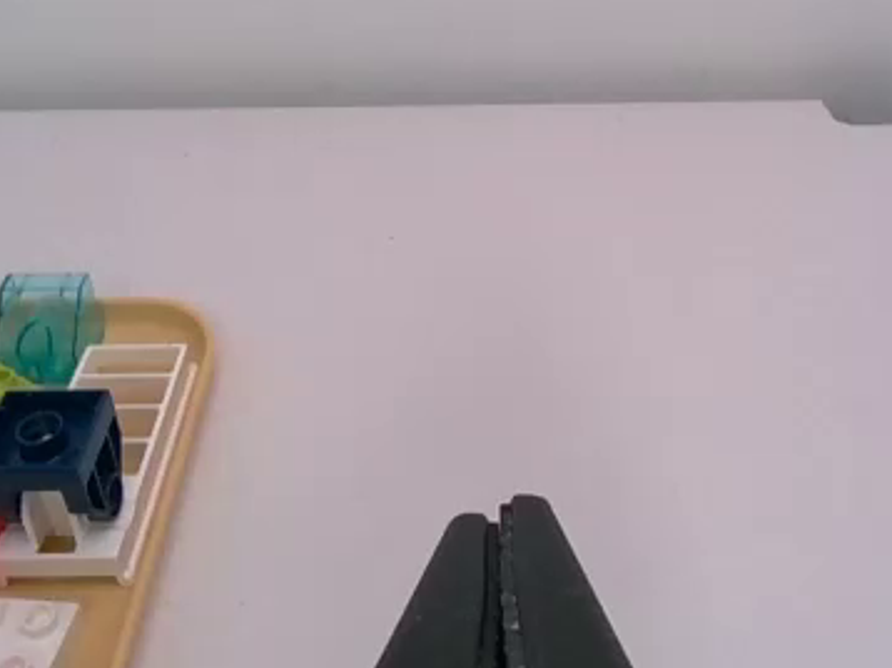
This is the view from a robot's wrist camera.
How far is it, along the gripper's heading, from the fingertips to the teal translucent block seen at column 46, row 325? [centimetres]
24.1 cm.
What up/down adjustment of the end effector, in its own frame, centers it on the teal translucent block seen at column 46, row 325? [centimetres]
Down: 13.1 cm.
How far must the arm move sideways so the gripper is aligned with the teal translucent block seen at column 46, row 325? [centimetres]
Left: 17.2 cm.
